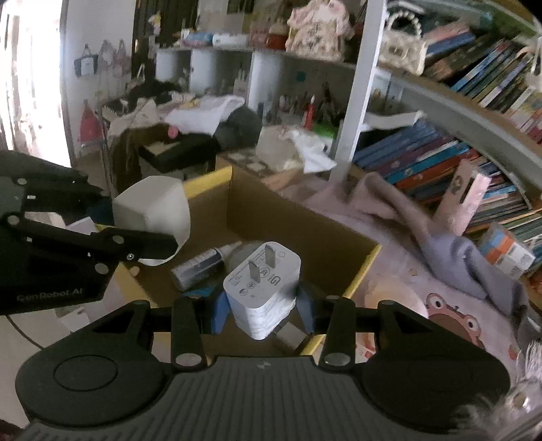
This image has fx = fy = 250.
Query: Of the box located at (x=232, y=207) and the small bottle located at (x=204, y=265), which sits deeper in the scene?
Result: the box
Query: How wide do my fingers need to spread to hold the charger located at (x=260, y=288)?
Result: ~1.9 in
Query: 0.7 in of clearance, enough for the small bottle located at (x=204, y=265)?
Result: no
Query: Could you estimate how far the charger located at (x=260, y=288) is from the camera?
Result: ~4.7 in
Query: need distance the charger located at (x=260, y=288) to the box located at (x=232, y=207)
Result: ~11.7 in
